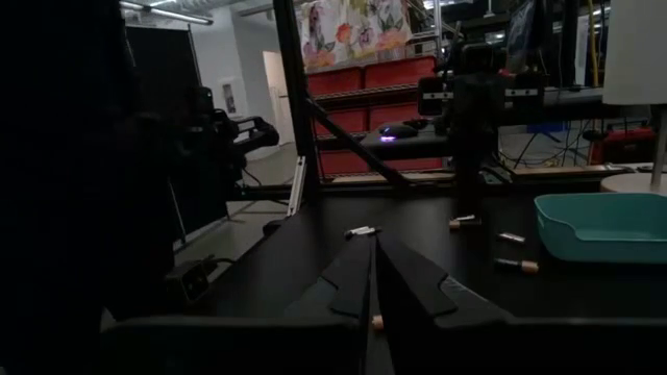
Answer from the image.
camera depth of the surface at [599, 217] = 18.8 inches
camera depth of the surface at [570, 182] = 26.4 inches
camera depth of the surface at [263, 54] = 150.3 inches
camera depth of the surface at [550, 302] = 14.2 inches
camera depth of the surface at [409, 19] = 81.1 inches
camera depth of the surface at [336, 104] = 100.7 inches
